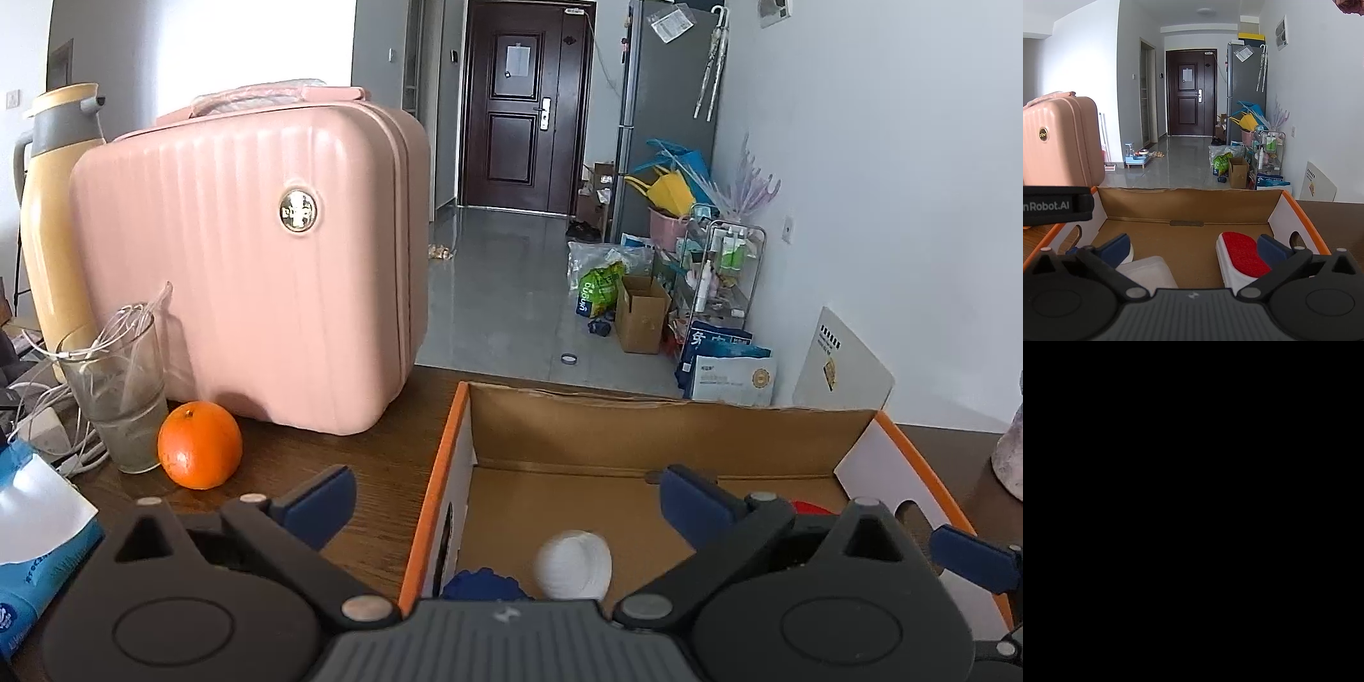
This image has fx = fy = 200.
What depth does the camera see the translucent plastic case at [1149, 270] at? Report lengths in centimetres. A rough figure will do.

18

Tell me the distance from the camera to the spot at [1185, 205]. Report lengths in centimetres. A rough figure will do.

32

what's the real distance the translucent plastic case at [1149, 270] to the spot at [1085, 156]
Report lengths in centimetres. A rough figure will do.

28

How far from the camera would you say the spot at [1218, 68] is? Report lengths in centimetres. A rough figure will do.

396

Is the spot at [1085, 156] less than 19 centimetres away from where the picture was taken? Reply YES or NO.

NO

